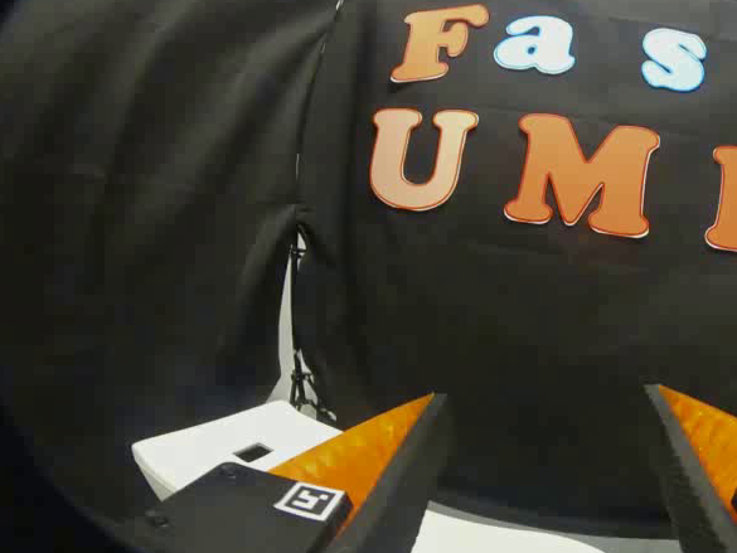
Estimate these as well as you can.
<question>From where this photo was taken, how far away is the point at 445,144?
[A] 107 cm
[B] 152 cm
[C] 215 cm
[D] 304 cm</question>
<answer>A</answer>
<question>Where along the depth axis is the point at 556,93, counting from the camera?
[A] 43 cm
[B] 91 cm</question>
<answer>B</answer>
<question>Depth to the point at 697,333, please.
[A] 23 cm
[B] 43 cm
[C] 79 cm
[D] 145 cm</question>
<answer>C</answer>
